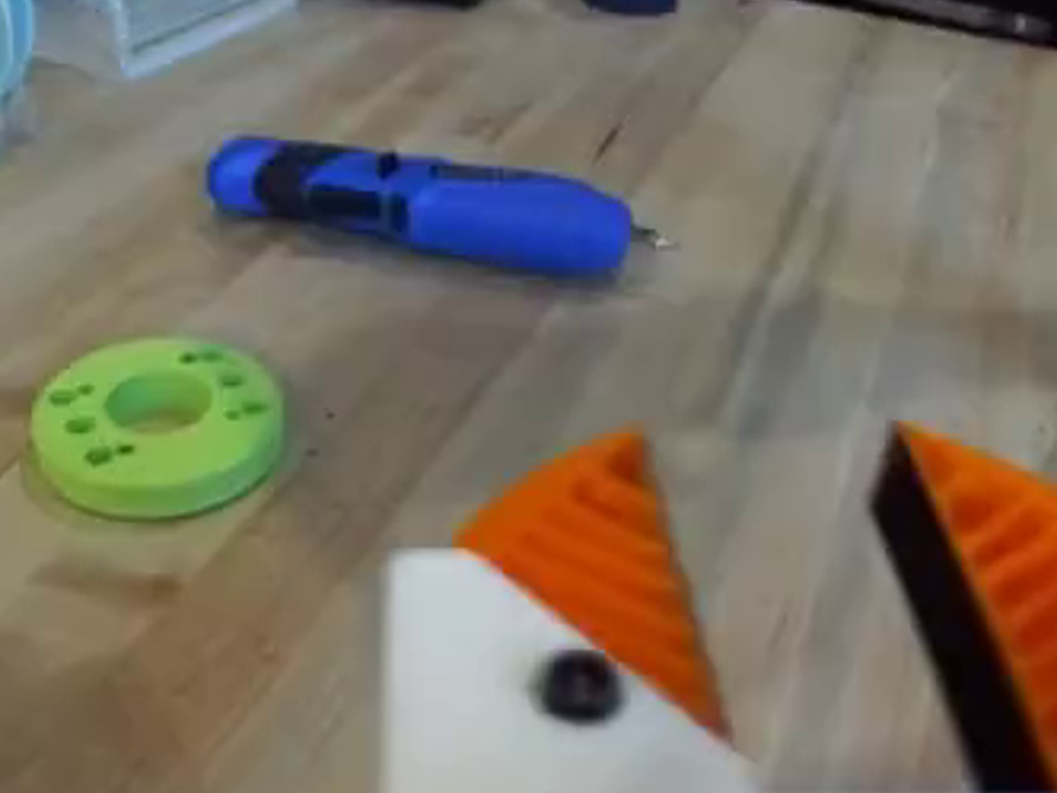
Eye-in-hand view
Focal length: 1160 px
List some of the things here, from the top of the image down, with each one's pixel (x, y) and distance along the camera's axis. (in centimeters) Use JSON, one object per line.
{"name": "blue electric screwdriver", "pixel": [510, 218], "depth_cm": 53.1}
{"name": "green plastic disc", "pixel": [173, 425], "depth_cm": 43.8}

